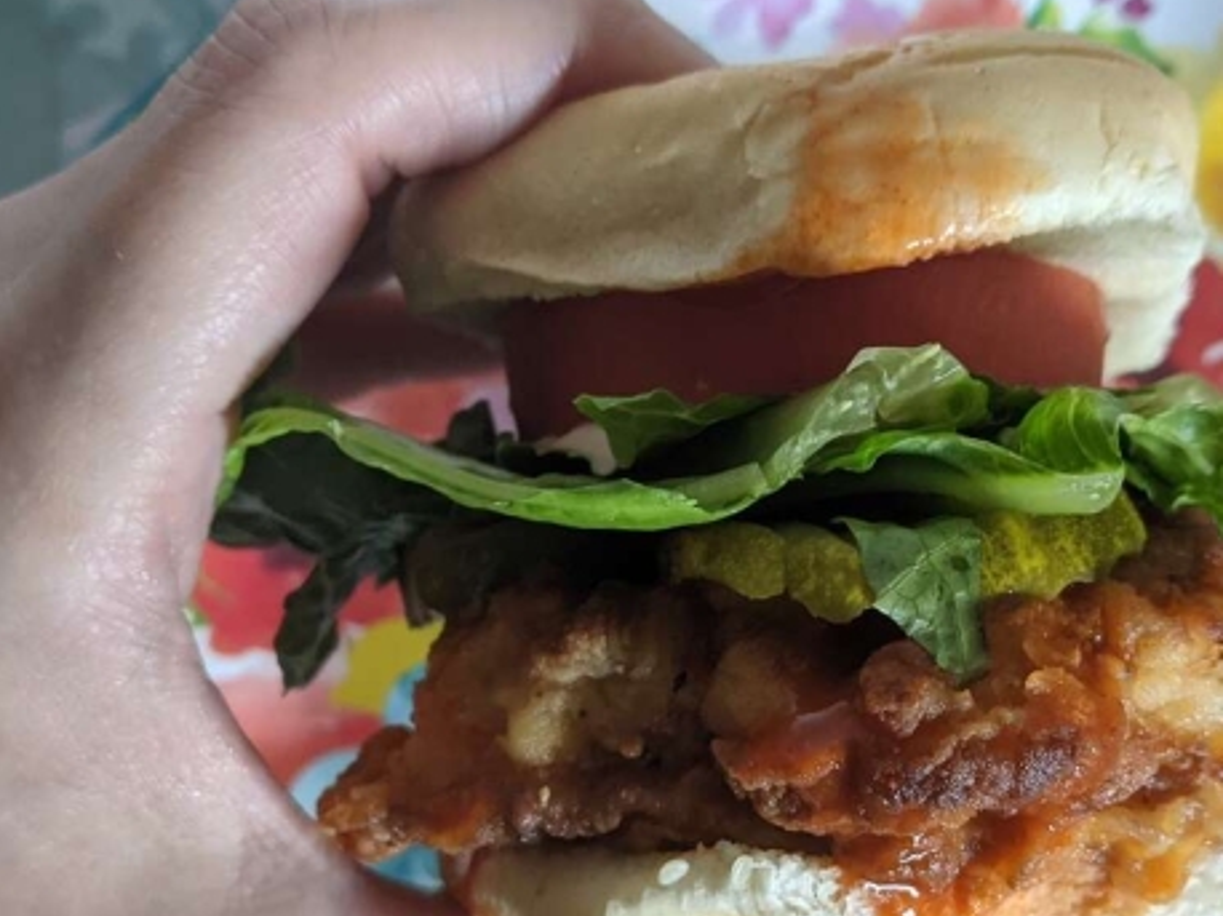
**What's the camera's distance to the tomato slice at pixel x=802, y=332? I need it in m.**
~0.300 m

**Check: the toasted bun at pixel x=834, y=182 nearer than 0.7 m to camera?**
yes

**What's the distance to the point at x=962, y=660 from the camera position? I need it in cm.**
~28.4 cm

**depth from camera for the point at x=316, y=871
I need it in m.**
~0.330 m

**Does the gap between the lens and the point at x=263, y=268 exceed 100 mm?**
yes

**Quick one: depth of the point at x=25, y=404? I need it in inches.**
~11.6 in

